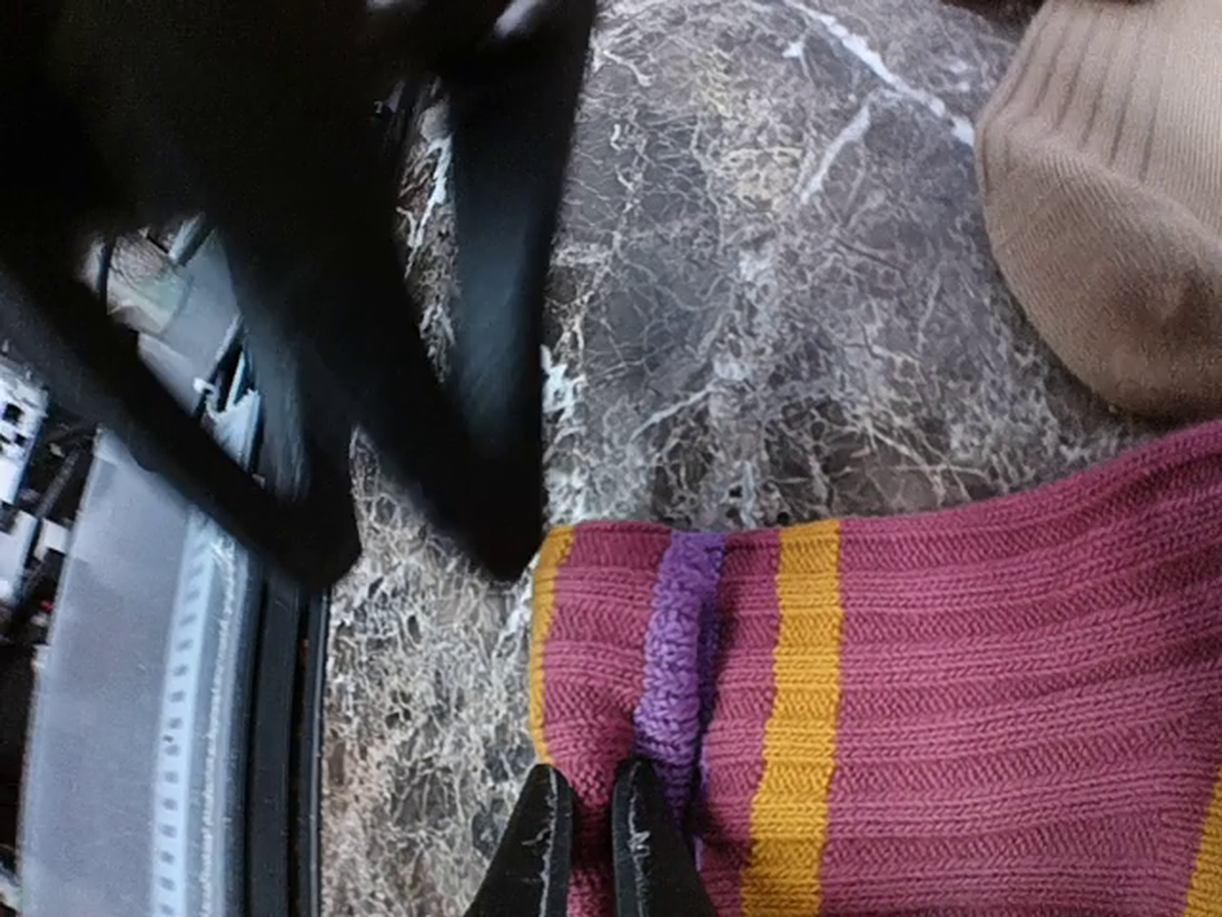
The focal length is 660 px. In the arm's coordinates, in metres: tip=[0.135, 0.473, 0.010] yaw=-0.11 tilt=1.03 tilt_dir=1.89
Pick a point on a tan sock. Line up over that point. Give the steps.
Tan sock: at (1100, 125)
Spot straight below the gripper: (633, 788)
Error right in the picture ~ 0.111 m
Error up in the picture ~ 0.102 m
Picture right, in the arm's axes = (cos(yaw), sin(yaw)) = (cos(-0.11), sin(-0.11)) = (0.994, -0.110)
Picture up, in the arm's axes = (-sin(yaw), cos(yaw)) = (0.110, 0.994)
Move = error right * picture right + error up * picture up = 0.111 * (0.994, -0.110) + 0.102 * (0.110, 0.994) = (0.122, 0.089) m
Goal = tip + move = (0.135, 0.473) + (0.122, 0.089) = (0.257, 0.562) m
Length of the move = sqrt(0.122**2 + 0.089**2) = 0.151 m
Lined up to begin with (within 0.02 m)? 0.151 >= 0.02, so no
